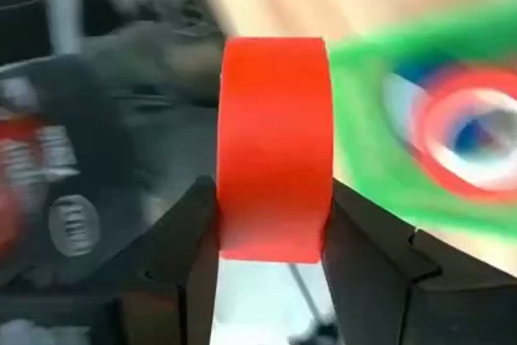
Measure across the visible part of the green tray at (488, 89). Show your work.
Actual size ~ 13.6 cm
Opposite edges: (481, 5), (501, 233)
Apparent size = sqrt((501 - 481)**2 + (233 - 5)**2) = 229 px
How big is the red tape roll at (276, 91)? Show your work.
Actual size ~ 5.4 cm
Opposite edges: (272, 260), (278, 37)
Apparent size = sqrt((278 - 272)**2 + (260 - 37)**2) = 223 px
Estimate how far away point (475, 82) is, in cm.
22.3
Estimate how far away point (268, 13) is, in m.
0.394
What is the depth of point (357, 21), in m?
0.313
